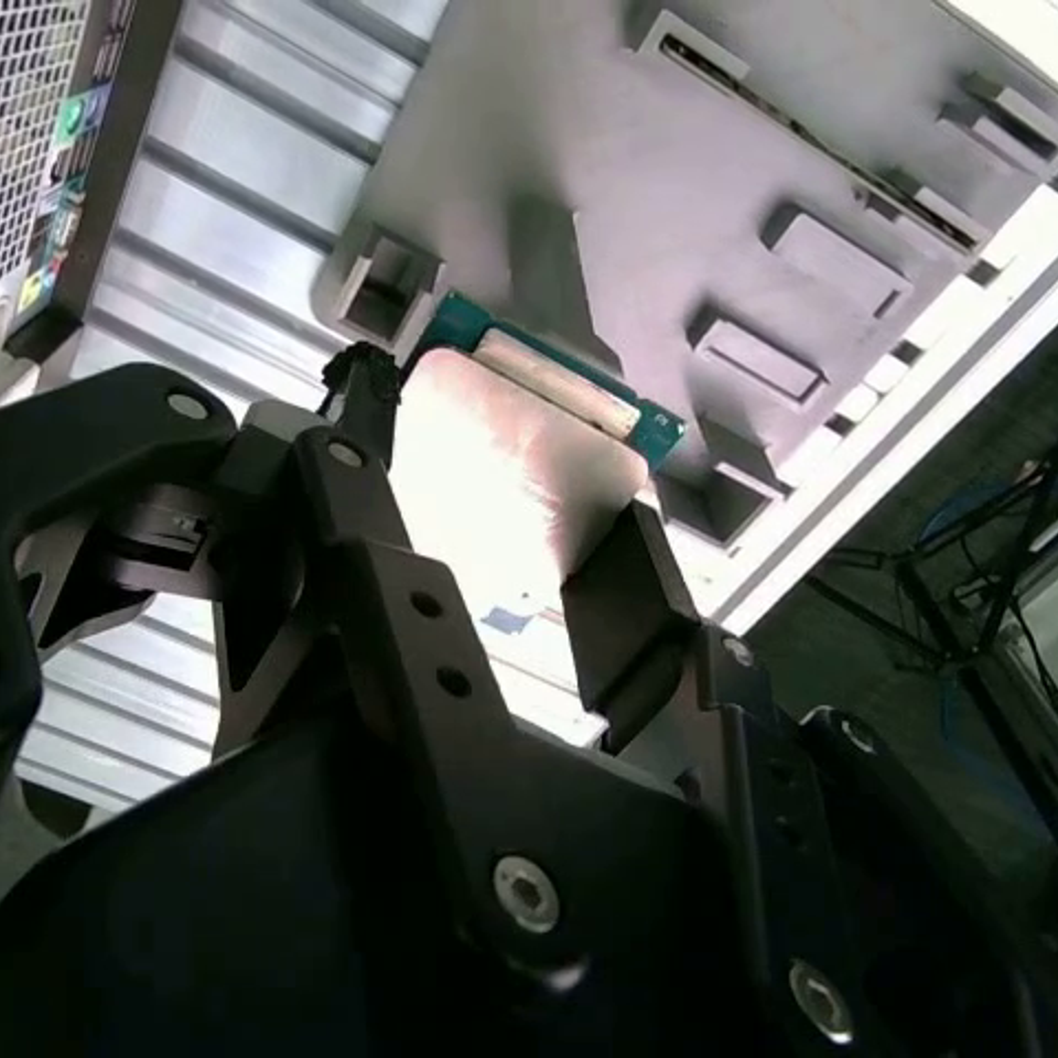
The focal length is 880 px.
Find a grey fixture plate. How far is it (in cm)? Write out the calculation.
Pixel: (536, 100)
Edges: (426, 66), (925, 304)
Span in pixels = sqrt((925 - 426)^2 + (304 - 66)^2) = 553 px
True span ≈ 21.5 cm
Distance from the camera = focal length * true span / span in pixels = 880 * 21.5 / 553 = 34.2 cm
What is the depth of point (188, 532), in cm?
10.8
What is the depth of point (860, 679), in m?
1.562
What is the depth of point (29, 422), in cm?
9.1
